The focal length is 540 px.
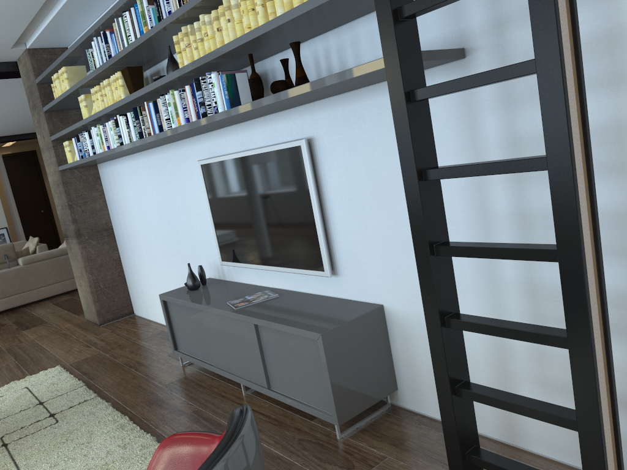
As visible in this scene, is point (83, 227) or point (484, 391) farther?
point (83, 227)

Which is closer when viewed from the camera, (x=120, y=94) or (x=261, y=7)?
(x=261, y=7)

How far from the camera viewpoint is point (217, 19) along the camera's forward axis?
2932 millimetres

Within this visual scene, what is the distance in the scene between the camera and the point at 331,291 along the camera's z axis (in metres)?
3.27

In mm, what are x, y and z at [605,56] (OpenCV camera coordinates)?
(970, -592, 1802)

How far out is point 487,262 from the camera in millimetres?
2363

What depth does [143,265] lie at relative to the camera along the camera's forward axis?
562cm

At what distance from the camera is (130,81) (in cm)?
399

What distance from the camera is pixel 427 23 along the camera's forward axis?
2.30 metres

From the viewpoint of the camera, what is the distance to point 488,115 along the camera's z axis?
2186 millimetres

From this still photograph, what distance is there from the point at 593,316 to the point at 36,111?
19.3 ft

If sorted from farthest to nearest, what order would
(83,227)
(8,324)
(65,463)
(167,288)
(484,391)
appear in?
(8,324) → (83,227) → (167,288) → (65,463) → (484,391)

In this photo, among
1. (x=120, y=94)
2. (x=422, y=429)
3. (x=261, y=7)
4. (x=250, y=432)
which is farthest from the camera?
(x=120, y=94)

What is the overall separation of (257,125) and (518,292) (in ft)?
6.30

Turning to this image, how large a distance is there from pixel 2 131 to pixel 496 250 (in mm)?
12361

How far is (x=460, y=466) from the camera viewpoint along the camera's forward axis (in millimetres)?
2037

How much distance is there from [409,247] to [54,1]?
374 centimetres

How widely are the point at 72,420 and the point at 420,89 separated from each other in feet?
10.5

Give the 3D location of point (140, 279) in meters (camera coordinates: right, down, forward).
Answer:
(-1.85, 0.48, 5.80)

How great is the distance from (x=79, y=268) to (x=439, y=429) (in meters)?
4.66

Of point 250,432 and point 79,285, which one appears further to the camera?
point 79,285

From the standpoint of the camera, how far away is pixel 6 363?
5272 mm

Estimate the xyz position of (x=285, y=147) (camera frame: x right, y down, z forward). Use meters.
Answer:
(-0.16, -0.51, 3.16)
